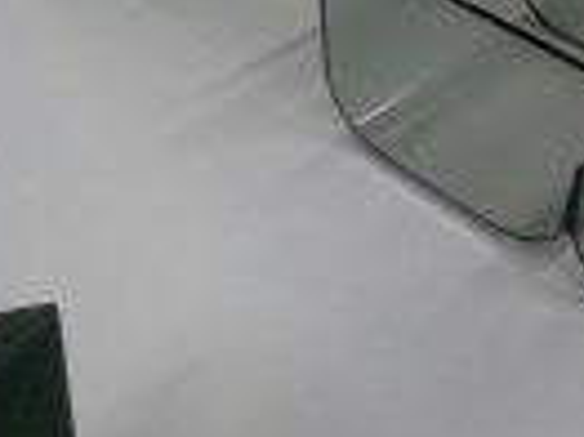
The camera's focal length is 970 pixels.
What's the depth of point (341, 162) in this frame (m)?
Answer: Around 0.20 m.
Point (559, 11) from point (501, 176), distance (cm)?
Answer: 7 cm or so.
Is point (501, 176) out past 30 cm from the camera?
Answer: No
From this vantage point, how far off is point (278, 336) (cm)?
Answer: 17 cm from the camera.
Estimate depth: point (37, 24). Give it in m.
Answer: It's roughly 0.24 m from the lens.
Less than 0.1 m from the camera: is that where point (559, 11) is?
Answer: No
